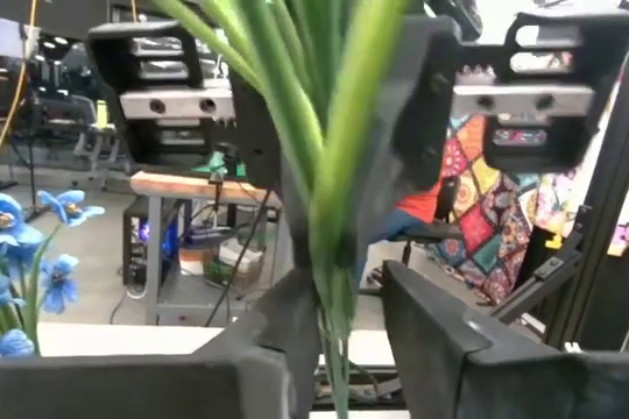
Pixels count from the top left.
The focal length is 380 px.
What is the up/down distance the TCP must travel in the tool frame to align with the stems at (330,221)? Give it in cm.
2.2 up
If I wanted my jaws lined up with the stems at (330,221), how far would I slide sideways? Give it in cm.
0.7 to the left
